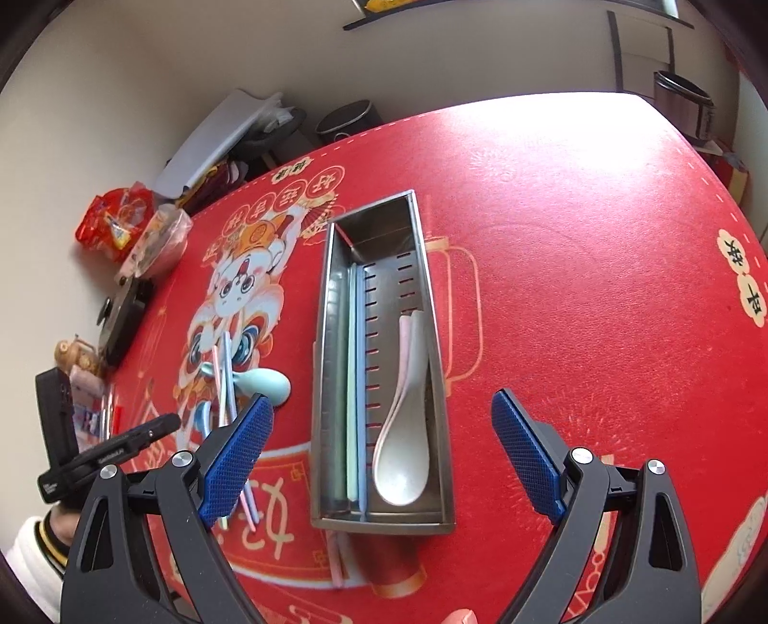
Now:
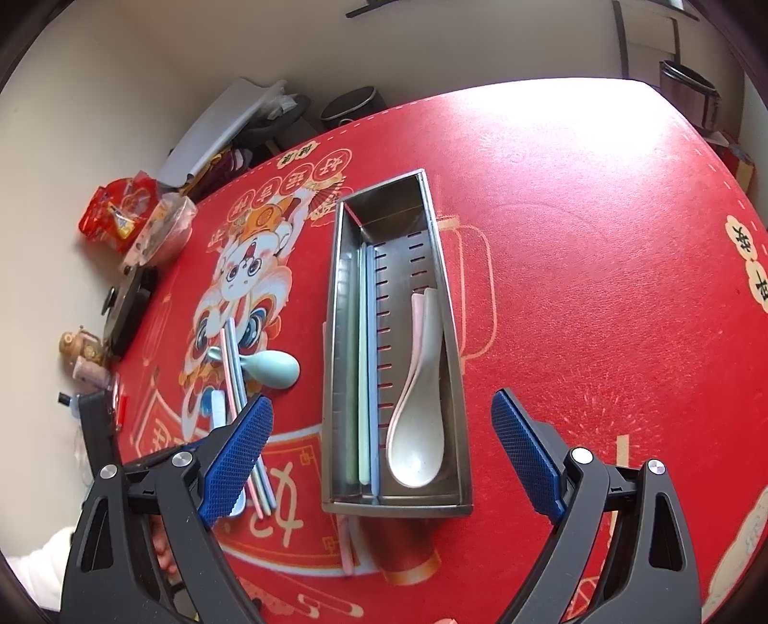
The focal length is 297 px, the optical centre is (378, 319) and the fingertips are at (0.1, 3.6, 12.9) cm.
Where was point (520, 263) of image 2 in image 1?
[507, 285]
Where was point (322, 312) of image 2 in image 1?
[312, 331]
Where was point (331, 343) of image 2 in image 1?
[321, 363]
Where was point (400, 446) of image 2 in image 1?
[386, 465]
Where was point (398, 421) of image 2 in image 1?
[385, 440]
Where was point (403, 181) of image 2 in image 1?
[394, 202]
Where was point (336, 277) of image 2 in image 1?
[326, 297]
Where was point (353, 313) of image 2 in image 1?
[342, 333]
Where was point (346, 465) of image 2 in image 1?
[335, 482]
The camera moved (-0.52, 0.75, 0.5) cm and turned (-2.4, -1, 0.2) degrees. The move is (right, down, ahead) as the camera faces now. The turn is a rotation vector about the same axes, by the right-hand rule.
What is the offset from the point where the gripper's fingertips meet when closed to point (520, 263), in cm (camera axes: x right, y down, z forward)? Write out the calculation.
Match in image 1: (507, 285)
Lens distortion: small
Corrected for the turn = (507, 285) rotated by (2.4, 1, -0.2) degrees = (514, 272)
Parallax in y = 272 - 263 = 9 px, too small to triangulate
Depth by eye: about 22.1 cm
Right of the camera: about 11.6 cm
Down from the camera: about -4.5 cm
From the fingertips = (right, down, depth) - fingertips = (11.6, -4.5, 22.1) - (0.1, 3.6, 12.9) = (11.5, -8.1, 9.2) cm
Between the fingers? no
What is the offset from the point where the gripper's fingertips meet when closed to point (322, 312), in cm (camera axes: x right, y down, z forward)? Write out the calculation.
Match in image 1: (312, 331)
Lens distortion: small
Corrected for the turn = (312, 331) rotated by (2.4, 1, -0.2) degrees = (317, 319)
Parallax in y = 319 - 312 = 7 px, too small to triangulate
Depth by eye: about 29.1 cm
Right of the camera = (x - centre x) * depth / focal length = (322 - 378) * 29.1 / 297 = -5.5 cm
Down from the camera = (y - centre y) * depth / focal length = (312 - 319) * 29.1 / 297 = -0.7 cm
From the fingertips = (right, down, depth) - fingertips = (-5.5, -0.7, 29.1) - (0.1, 3.6, 12.9) = (-5.6, -4.3, 16.2) cm
Between the fingers? no
